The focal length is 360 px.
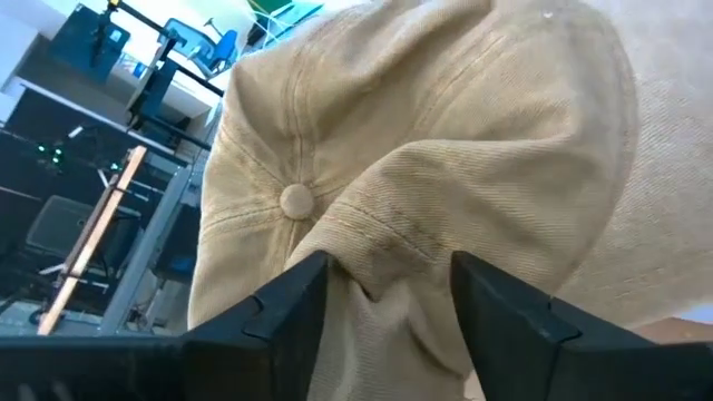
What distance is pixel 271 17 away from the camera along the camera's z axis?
165.58 inches

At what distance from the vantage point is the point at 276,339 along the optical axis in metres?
0.06

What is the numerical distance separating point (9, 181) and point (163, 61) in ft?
5.29

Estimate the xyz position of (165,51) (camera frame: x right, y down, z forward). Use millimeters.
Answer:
(-1475, -1157, 2710)

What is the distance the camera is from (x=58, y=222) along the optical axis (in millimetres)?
2761

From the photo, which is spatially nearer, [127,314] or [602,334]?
[602,334]

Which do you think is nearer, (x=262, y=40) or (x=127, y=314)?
(x=127, y=314)

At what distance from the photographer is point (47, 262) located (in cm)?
289.3

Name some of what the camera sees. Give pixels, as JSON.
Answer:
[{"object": "tan hat", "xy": [447, 145]}]

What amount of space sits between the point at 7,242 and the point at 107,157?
98.7 centimetres

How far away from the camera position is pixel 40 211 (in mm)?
2941

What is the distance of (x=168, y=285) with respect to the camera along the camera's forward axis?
2766mm

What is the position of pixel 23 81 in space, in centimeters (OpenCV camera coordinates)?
(-310.6, -113.1, 330.1)

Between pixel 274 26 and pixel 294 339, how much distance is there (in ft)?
15.59

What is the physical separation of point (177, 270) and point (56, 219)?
1.28 m

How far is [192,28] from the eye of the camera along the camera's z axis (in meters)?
4.08

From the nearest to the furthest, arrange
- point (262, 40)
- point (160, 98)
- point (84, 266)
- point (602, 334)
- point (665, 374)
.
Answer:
point (665, 374) → point (602, 334) → point (84, 266) → point (160, 98) → point (262, 40)

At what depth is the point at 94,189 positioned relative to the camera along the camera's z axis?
3.10 metres
